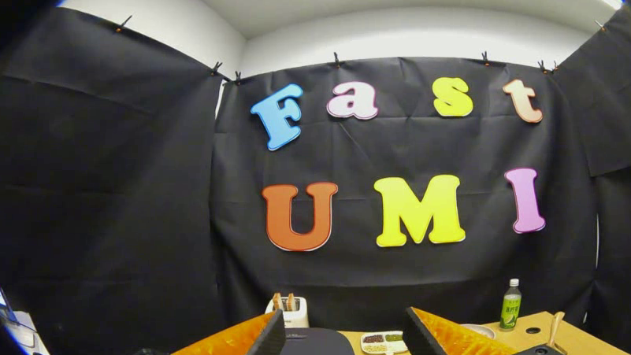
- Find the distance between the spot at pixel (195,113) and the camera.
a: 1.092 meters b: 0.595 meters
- a
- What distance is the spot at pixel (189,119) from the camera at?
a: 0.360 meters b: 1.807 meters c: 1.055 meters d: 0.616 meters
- c
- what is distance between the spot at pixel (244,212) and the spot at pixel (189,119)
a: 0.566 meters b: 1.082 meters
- a
